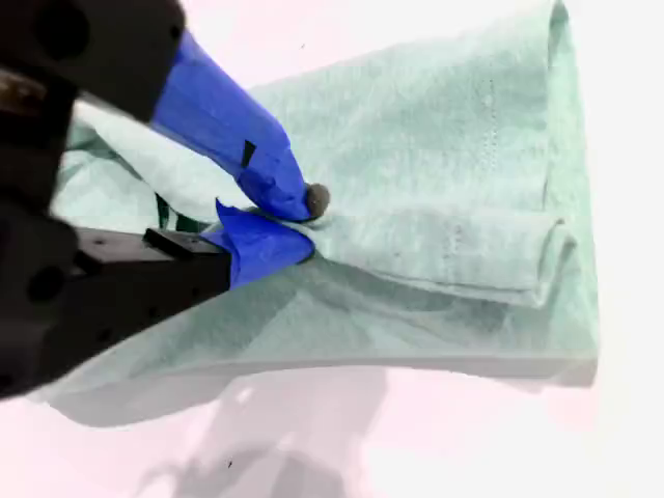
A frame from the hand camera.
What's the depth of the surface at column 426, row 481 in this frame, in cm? 13.6 cm
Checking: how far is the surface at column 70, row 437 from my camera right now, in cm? 19.9 cm
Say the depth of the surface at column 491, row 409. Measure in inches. 5.4 in
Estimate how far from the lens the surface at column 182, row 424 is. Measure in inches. 7.1 in
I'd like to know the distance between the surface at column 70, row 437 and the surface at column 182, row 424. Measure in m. 0.061 m
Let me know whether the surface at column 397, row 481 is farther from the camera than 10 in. No
